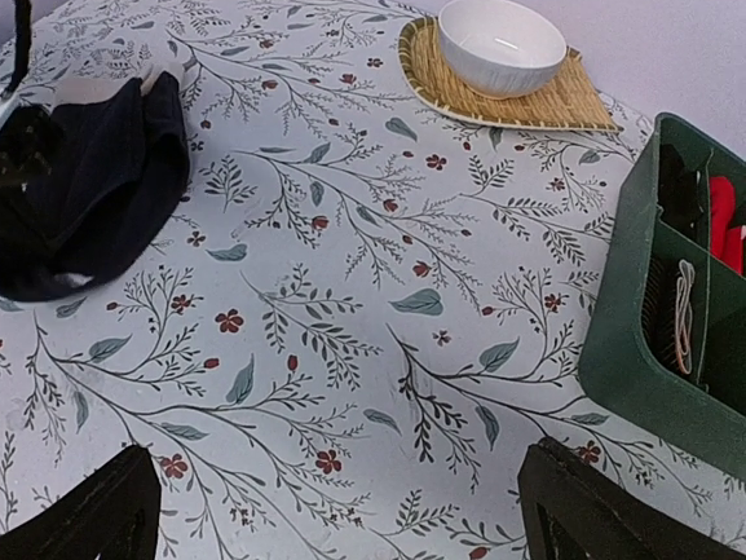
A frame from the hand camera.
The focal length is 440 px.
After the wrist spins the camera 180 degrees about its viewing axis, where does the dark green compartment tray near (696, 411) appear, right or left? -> Left
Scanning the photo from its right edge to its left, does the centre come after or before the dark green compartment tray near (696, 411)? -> After
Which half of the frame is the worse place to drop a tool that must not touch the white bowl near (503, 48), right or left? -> Right
